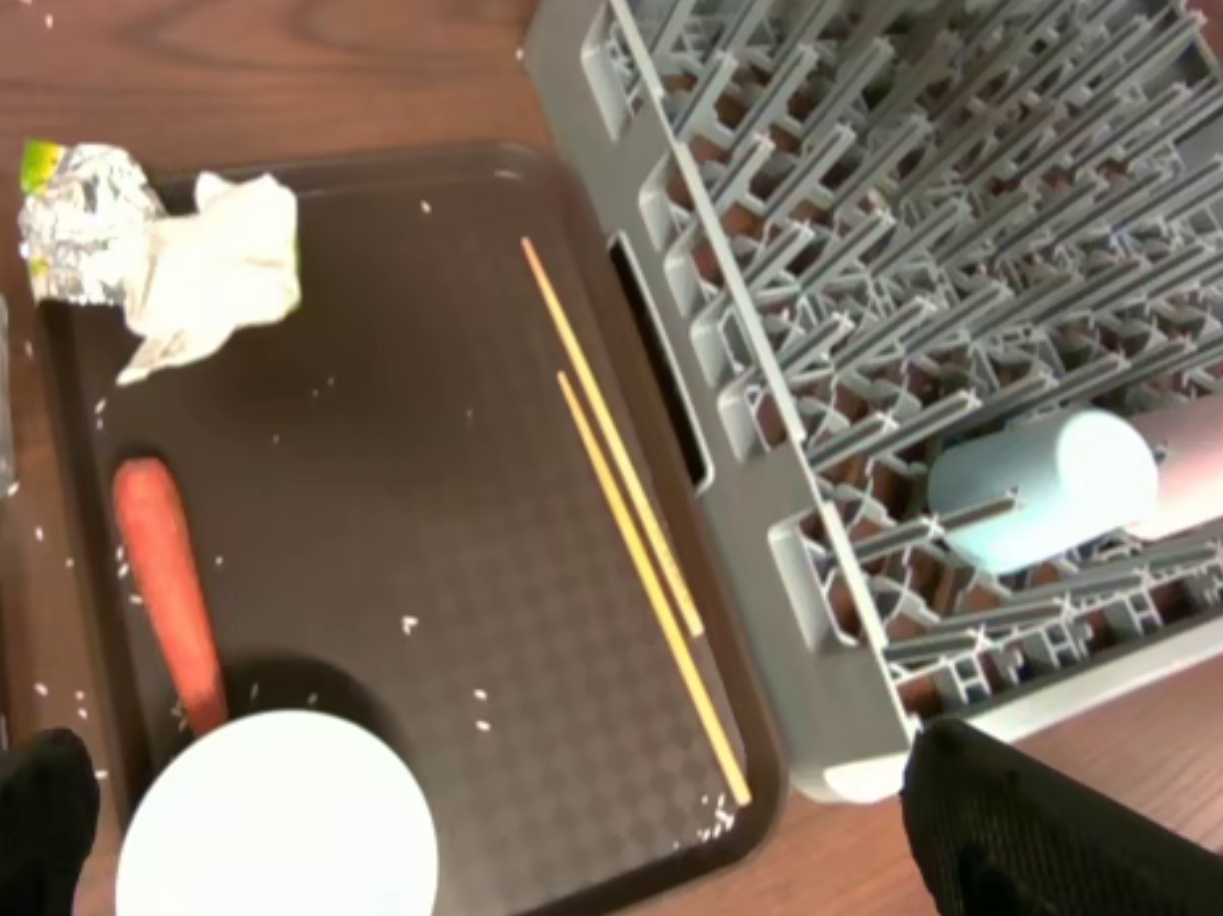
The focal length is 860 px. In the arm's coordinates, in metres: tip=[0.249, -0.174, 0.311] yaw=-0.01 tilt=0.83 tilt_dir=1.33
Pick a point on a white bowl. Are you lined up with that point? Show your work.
White bowl: pixel (280, 835)
Going straight down, the gripper lands at: (328, 769)
Gap right in the picture ≈ -0.017 m
Gap up in the picture ≈ -0.027 m
Picture right, in the arm's axes = (cos(yaw), sin(yaw)) = (cos(-0.01), sin(-0.01)) = (1.000, -0.010)
Picture up, in the arm's axes = (-sin(yaw), cos(yaw)) = (0.010, 1.000)
Move = gap right × picture right + gap up × picture up = -0.017 × (1.000, -0.010) + (-0.027) × (0.010, 1.000) = (-0.017, -0.027) m
New position = tip + move = (0.249, -0.174) + (-0.017, -0.027) = (0.232, -0.201) m
Distance to move = √((-0.017)² + (-0.027)²) = 0.032 m
Lined up (within 0.02 m)? 0.032 ≥ 0.02, so no
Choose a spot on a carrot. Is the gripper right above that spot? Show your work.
Carrot: pixel (153, 522)
Going straight down, the gripper lands at: (328, 769)
Gap right in the picture ≈ -0.082 m
Gap up in the picture ≈ 0.101 m
Picture right, in the arm's axes = (cos(yaw), sin(yaw)) = (cos(-0.01), sin(-0.01)) = (1.000, -0.010)
Picture up, in the arm's axes = (-sin(yaw), cos(yaw)) = (0.010, 1.000)
Move = gap right × picture right + gap up × picture up = -0.082 × (1.000, -0.010) + 0.101 × (0.010, 1.000) = (-0.081, 0.102) m
New position = tip + move = (0.249, -0.174) + (-0.081, 0.102) = (0.168, -0.072) m
Distance to move = √((-0.081)² + 0.102²) = 0.130 m
Lined up (within 0.02 m)? 0.130 ≥ 0.02, so no
